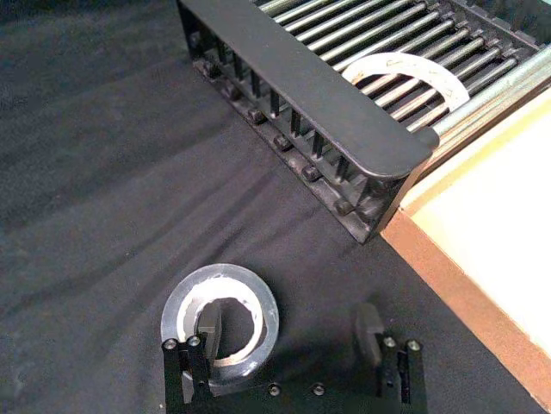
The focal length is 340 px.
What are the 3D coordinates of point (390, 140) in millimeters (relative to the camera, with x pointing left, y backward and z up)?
(-48, -143, 30)

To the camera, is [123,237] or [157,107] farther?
[157,107]

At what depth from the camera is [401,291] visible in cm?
20.1

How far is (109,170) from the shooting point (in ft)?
0.80

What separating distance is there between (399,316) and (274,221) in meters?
0.10

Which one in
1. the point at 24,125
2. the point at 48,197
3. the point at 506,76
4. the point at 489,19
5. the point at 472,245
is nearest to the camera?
the point at 506,76

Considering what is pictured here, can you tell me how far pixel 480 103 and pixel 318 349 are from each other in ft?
0.50

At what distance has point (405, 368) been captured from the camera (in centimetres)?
14.8

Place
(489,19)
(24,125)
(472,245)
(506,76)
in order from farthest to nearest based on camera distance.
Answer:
(489,19)
(24,125)
(472,245)
(506,76)

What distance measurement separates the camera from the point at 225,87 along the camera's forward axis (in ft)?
0.90

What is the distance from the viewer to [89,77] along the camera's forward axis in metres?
0.29

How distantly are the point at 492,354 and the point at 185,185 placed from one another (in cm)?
21.3

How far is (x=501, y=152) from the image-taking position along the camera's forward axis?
24.5 cm

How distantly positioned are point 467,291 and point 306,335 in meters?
0.09

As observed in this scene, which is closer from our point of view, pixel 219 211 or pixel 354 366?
pixel 354 366

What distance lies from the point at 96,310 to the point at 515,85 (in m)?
0.27

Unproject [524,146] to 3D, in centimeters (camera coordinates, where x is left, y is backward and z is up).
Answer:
(-18.2, -24.8, 4.9)

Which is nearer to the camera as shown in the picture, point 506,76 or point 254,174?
point 506,76

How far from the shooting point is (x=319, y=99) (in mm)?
156

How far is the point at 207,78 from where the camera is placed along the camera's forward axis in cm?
28.5

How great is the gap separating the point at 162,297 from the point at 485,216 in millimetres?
213

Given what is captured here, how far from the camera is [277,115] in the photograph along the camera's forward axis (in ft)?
0.79

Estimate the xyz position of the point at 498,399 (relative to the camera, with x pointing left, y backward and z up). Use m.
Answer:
(-0.114, -0.173, -0.097)
